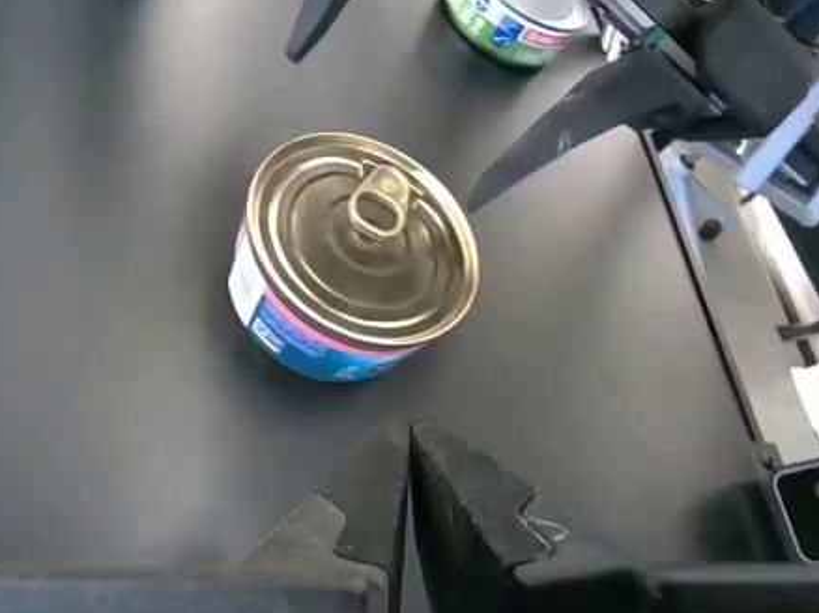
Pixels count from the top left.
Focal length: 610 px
depth reading for the round can seen at 354,279	19.6 cm
the round can seen at 354,279 est. width	8.2 cm
